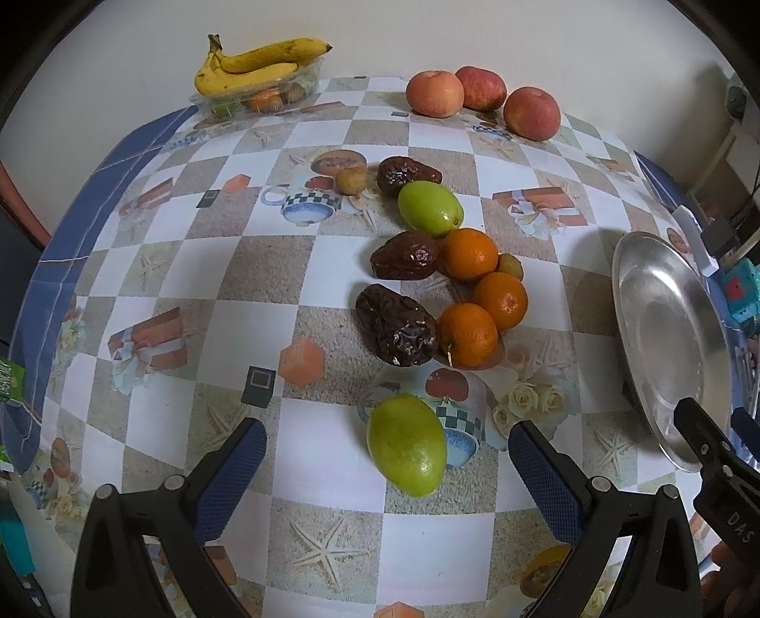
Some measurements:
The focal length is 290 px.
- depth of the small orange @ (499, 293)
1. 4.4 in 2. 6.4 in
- 2
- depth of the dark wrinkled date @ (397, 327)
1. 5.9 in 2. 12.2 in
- 1
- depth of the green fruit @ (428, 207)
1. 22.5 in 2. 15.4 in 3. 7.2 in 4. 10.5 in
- 3
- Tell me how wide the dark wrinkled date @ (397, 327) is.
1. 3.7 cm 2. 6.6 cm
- 1
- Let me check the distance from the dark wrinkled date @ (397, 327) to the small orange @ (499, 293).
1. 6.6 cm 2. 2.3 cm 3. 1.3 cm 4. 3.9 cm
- 1
